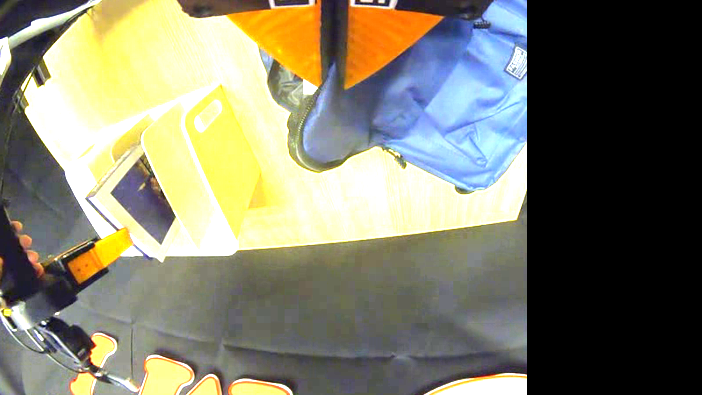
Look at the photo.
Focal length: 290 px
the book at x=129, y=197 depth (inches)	16.4
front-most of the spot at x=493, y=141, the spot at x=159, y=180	spot at x=493, y=141
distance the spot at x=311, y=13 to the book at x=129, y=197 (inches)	16.4
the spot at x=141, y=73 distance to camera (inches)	18.8
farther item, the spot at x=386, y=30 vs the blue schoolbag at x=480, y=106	blue schoolbag at x=480, y=106
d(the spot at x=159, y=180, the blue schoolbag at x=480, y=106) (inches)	18.4
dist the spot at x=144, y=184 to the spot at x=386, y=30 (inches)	17.6
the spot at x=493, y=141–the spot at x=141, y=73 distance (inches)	24.6
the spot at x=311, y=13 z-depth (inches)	3.0
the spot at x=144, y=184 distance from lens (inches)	17.7
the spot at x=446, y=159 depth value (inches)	12.5
